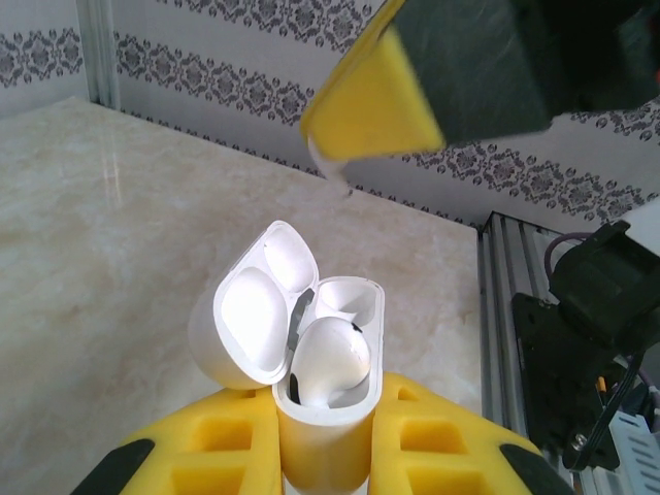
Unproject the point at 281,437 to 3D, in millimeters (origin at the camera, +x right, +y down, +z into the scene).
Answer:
(-8, 34, 75)

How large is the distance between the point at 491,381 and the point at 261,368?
368 millimetres

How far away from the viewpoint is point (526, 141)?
597 mm

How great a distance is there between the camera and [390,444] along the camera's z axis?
0.062 m

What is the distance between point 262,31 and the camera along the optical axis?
0.625m

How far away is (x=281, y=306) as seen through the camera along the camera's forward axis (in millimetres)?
94

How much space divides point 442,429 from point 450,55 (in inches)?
3.65

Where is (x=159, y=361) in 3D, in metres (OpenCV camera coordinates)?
(-0.132, 0.089, 0.325)

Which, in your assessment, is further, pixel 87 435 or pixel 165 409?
pixel 165 409

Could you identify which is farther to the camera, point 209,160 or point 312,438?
point 209,160

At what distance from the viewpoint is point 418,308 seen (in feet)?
1.444

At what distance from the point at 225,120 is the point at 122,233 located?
0.356m

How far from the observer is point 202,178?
22.28 inches

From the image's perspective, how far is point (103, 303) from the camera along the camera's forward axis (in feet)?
1.180

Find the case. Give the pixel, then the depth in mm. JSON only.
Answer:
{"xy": [250, 330], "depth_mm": 80}

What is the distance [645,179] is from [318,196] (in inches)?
18.52

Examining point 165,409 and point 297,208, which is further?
point 297,208

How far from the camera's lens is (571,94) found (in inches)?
4.85
